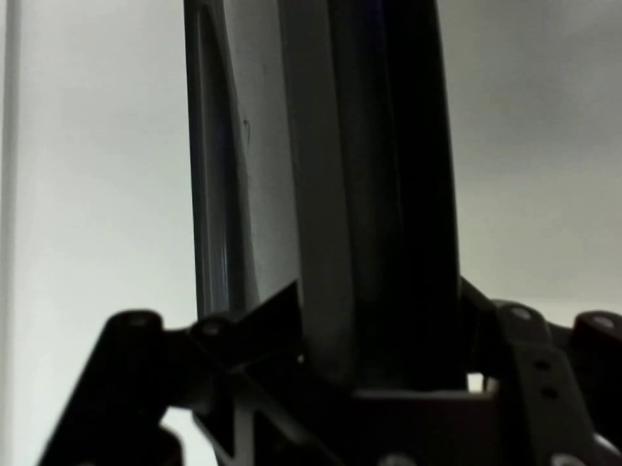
> Say the depth of the spot at x=78, y=301.
The depth is 611 mm.
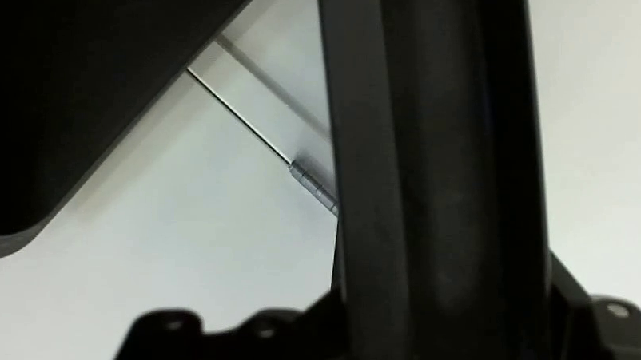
> Say the depth of the spot at x=85, y=87.
The depth is 666 mm.
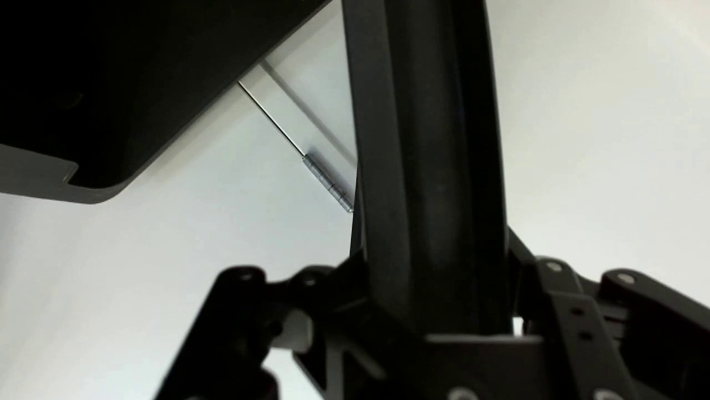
> Say the depth of the spot at x=679, y=50.
The depth is 632 mm.
